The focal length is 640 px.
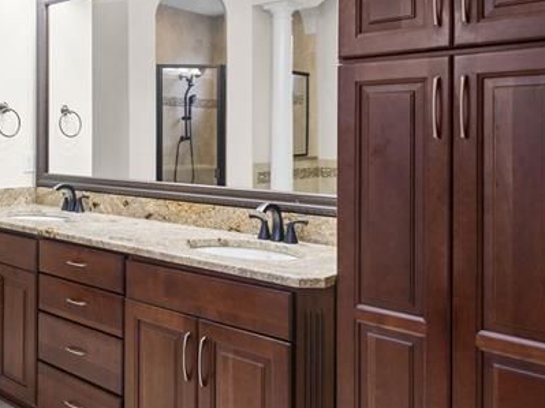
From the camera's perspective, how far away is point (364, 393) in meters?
1.88

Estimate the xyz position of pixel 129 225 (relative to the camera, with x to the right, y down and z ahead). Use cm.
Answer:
(-63, 10, 276)

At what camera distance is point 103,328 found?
235 cm

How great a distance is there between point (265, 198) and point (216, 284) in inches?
25.3

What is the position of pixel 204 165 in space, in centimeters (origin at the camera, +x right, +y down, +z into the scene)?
(-31, -17, 279)

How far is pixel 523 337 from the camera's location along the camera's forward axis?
166 cm

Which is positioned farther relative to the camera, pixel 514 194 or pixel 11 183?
pixel 11 183

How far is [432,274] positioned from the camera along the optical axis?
1750 mm

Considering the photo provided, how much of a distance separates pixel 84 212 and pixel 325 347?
1.67m

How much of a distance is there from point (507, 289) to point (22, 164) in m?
2.57

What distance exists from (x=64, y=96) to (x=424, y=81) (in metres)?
2.15

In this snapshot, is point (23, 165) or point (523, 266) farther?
point (23, 165)

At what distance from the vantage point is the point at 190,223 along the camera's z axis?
282 centimetres

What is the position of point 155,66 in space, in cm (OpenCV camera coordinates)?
(-55, -64, 291)

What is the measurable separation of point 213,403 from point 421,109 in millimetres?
1072

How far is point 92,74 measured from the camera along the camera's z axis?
125 inches

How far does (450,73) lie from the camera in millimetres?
1678

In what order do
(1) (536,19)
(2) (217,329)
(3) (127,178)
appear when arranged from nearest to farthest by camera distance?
(1) (536,19) < (2) (217,329) < (3) (127,178)

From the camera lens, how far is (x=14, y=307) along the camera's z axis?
8.88 ft

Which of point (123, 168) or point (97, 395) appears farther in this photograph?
point (123, 168)

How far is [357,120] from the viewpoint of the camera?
1.83 metres

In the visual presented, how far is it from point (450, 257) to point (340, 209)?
12.2 inches

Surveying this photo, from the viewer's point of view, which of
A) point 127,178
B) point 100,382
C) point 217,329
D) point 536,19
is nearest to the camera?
point 536,19
